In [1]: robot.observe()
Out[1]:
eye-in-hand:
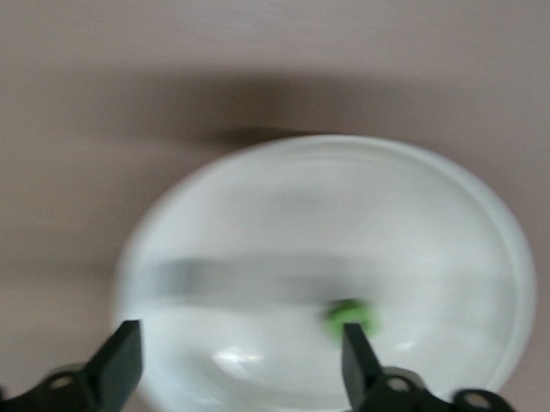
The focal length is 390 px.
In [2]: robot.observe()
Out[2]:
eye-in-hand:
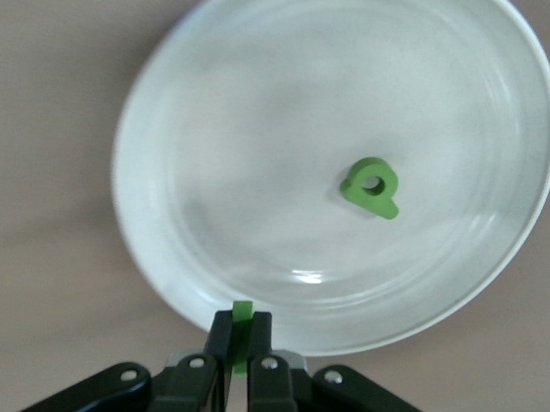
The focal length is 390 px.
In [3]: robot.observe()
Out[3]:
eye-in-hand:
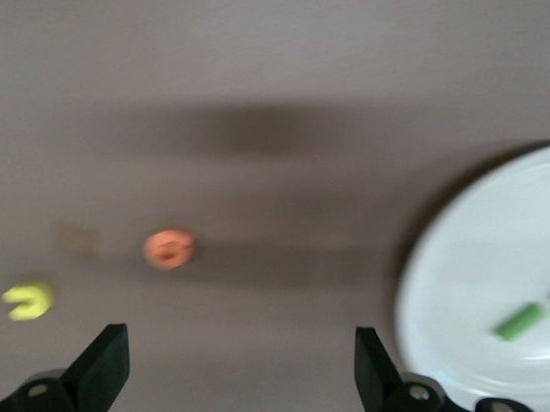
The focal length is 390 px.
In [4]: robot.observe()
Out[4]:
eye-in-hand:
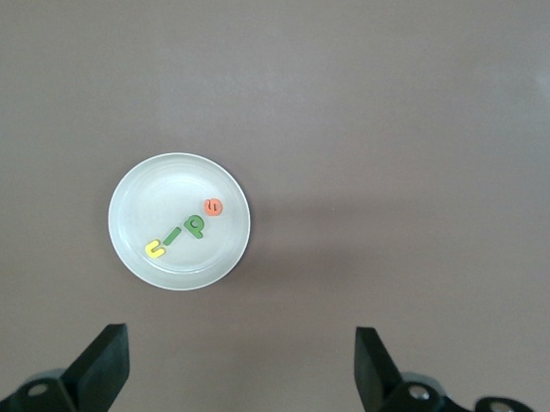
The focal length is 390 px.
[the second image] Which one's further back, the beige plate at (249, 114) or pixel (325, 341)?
Pixel (325, 341)

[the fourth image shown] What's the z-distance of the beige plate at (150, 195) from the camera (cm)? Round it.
55 cm

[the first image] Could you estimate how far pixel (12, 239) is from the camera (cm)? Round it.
20 cm

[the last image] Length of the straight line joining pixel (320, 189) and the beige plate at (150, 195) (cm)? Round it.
25 cm

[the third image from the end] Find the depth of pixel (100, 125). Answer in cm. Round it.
17 cm

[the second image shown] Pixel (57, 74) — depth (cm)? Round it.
16 cm

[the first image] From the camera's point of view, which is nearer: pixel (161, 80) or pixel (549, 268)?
Pixel (161, 80)

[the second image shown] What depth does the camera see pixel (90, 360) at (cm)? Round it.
25 cm

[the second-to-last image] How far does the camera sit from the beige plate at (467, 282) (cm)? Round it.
24 cm

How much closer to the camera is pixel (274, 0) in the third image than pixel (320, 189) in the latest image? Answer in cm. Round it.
36 cm

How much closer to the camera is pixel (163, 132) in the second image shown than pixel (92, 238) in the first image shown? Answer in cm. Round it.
4 cm

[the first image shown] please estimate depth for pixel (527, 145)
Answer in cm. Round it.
18 cm

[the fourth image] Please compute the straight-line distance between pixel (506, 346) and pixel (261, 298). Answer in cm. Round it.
40 cm

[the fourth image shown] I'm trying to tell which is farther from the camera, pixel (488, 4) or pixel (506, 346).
Pixel (506, 346)

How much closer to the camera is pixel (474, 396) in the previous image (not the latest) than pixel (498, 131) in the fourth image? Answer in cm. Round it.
30 cm

